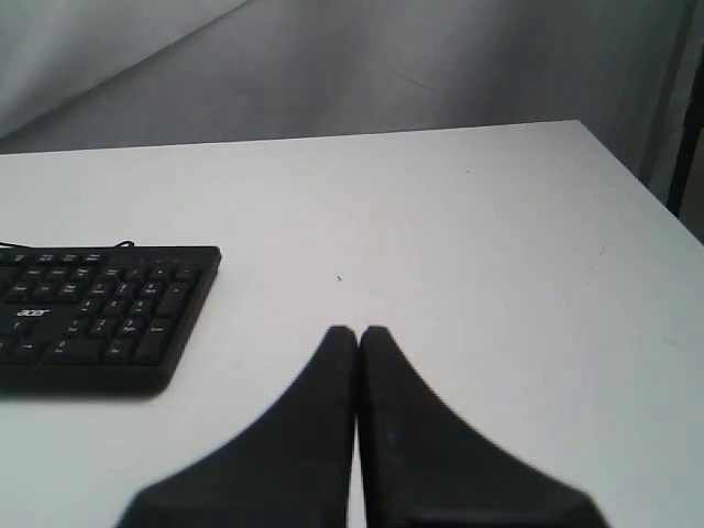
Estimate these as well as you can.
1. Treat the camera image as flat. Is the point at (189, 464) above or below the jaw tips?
below
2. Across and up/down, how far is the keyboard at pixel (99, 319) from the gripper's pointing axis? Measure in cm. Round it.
16 centimetres to the left, 9 centimetres down
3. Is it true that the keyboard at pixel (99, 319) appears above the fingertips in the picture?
yes
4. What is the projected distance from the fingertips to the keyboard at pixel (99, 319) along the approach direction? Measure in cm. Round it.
21 centimetres
